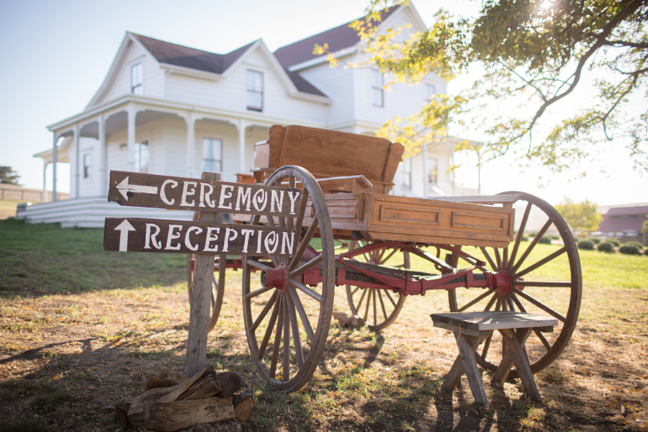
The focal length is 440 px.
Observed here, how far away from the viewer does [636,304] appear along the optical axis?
288 inches

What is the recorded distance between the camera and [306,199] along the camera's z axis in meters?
3.37

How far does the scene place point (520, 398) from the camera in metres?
3.62

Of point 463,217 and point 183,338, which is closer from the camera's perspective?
point 463,217

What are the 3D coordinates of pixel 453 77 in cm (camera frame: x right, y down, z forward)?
(255, -272, 860)

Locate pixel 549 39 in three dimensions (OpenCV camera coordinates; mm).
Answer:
(3514, -2761, 6840)

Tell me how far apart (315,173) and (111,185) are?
2628mm

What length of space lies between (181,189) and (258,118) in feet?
53.6

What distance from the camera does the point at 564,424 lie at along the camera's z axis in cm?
316

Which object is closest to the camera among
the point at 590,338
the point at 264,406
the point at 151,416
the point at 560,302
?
the point at 151,416

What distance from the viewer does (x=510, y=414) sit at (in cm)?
331

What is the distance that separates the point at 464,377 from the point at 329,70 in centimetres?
1932

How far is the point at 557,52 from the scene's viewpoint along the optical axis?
276 inches

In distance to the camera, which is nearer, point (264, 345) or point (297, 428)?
point (297, 428)

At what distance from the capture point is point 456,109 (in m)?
8.73

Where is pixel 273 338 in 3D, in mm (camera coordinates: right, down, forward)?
(-583, 1409, 5027)

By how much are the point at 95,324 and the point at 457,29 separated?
22.5 feet

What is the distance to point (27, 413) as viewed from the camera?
2799 millimetres

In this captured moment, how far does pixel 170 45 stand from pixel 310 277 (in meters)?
18.7

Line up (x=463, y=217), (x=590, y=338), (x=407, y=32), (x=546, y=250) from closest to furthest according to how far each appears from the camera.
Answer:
1. (x=463, y=217)
2. (x=590, y=338)
3. (x=546, y=250)
4. (x=407, y=32)

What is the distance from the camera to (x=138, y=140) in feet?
63.7

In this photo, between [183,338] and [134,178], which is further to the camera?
[183,338]

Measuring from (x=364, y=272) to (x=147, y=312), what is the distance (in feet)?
12.3
